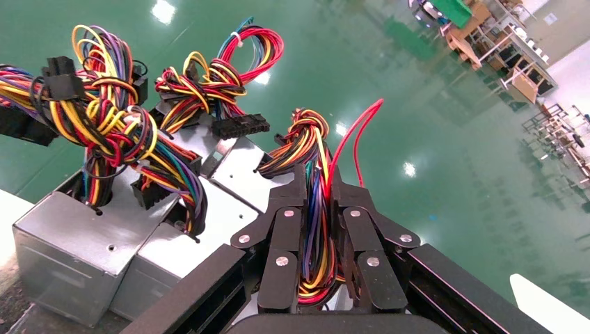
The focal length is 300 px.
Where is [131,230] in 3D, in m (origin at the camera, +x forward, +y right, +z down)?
(0.200, -0.110, 0.040)

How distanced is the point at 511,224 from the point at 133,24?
310.1 centimetres

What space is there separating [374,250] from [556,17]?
591.0 centimetres

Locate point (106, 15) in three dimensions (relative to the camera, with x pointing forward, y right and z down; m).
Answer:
(1.460, -0.927, -0.752)

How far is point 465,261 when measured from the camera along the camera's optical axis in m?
2.013

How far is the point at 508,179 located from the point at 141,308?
3538mm

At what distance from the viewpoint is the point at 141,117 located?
6.65 inches

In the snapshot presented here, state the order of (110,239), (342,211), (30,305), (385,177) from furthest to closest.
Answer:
(385,177)
(30,305)
(110,239)
(342,211)

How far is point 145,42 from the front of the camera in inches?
59.10

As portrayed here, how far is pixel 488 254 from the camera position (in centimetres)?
218.2

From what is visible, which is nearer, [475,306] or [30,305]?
[475,306]

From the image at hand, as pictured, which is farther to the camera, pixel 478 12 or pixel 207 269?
pixel 478 12

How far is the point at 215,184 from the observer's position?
261mm

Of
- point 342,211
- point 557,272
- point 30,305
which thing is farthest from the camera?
point 557,272

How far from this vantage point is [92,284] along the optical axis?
20.0 centimetres

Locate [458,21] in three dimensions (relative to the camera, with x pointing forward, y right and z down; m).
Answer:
(4.088, 2.200, -2.026)

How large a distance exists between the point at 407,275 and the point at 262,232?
0.162ft

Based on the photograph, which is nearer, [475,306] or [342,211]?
[475,306]

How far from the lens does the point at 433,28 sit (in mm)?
4176

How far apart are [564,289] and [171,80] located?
11.043 ft

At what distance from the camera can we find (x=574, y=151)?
431.4 cm

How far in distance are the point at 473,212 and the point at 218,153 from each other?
258.6 cm

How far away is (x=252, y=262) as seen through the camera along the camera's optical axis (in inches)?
3.87
